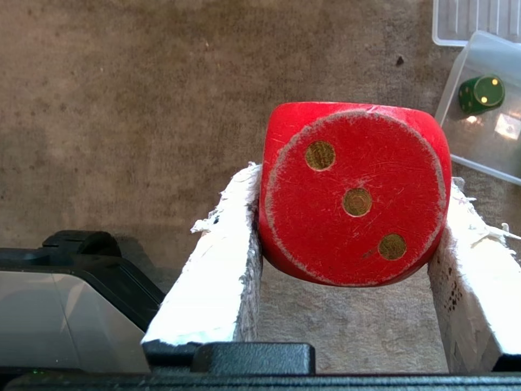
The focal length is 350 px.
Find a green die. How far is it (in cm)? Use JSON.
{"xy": [481, 91], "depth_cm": 50.2}
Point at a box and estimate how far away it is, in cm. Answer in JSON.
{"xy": [493, 137], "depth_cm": 55.7}
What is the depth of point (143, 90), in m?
0.56
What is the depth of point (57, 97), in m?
0.56
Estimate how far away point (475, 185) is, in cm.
56.1
